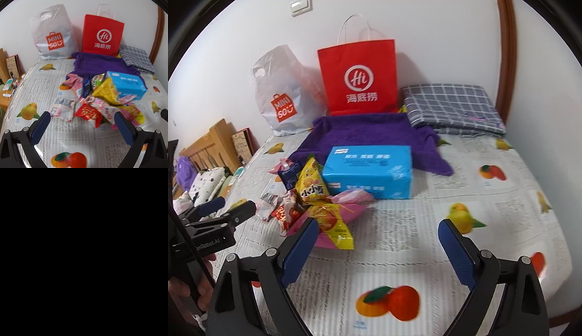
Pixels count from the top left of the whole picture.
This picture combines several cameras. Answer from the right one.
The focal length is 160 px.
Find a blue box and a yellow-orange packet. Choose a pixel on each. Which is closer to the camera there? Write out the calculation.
Blue box: pixel (370, 173), depth ~ 25.2 cm
Yellow-orange packet: pixel (333, 222), depth ~ 19.1 cm
Depths: 19.1 < 25.2
Closer: yellow-orange packet
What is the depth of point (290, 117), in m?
0.457
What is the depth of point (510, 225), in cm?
20.7
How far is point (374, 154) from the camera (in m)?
0.282
